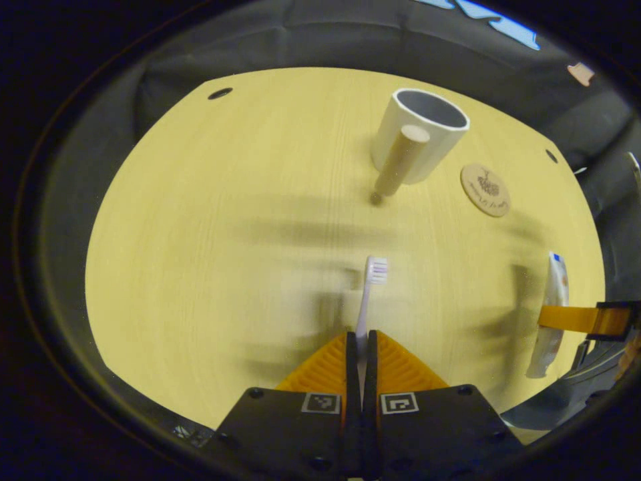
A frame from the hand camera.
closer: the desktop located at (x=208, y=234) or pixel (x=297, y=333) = pixel (x=297, y=333)
